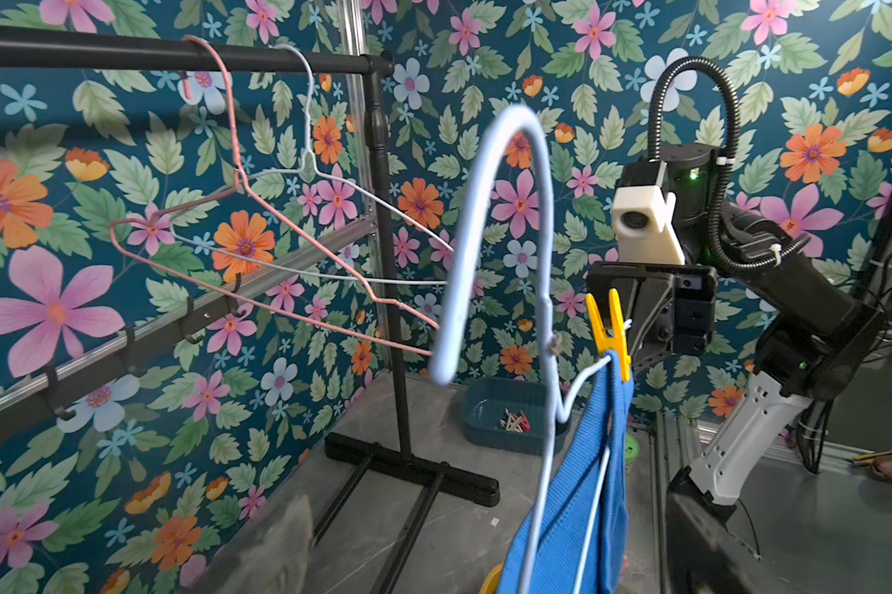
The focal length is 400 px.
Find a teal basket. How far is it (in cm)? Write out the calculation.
Pixel: (494, 396)
Edge pixels: (498, 448), (509, 379)
Apparent size = √((509 - 498)² + (448 - 379)²) = 70 px
Physical size ≈ 17.1 cm
Depth = focal length × physical size / apparent size = 400 × 17.1 / 70 = 97.7 cm
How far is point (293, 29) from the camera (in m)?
0.713
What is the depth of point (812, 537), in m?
0.725
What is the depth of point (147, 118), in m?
0.516
